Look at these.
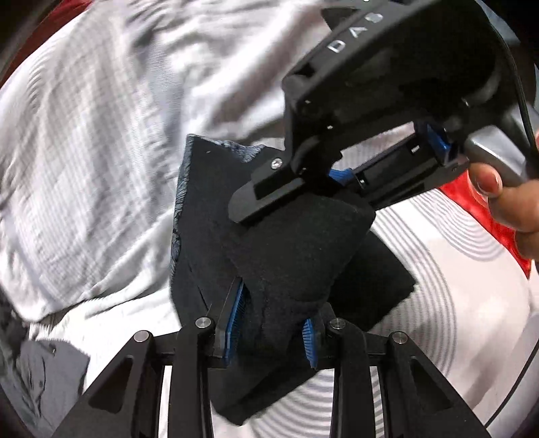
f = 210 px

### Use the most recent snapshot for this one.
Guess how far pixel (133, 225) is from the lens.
27.7 centimetres or so.

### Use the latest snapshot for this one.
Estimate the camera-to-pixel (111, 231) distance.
Pixel (111, 231) sits about 26.6 centimetres away.

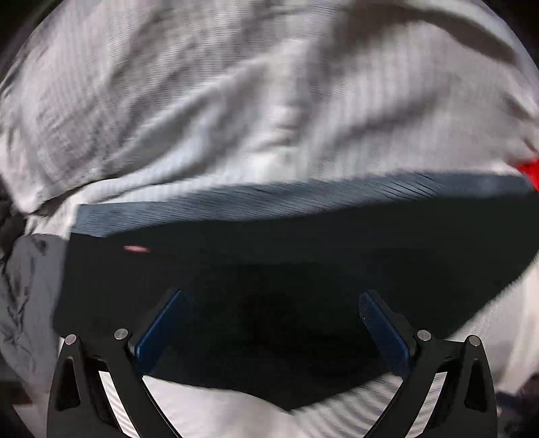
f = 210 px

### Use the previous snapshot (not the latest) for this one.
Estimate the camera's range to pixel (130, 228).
Its depth is about 27.7 centimetres.

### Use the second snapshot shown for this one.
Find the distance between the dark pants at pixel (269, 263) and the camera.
Roughly 17.0 centimetres from the viewpoint.

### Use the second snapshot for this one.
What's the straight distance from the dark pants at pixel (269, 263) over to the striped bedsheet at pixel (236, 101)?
My estimate is 13.1 centimetres.

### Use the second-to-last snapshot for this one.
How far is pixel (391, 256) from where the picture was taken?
The camera is 27.5 centimetres from pixel (391, 256).

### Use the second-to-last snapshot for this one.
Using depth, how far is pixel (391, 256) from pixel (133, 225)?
I'd say 40.2 centimetres.

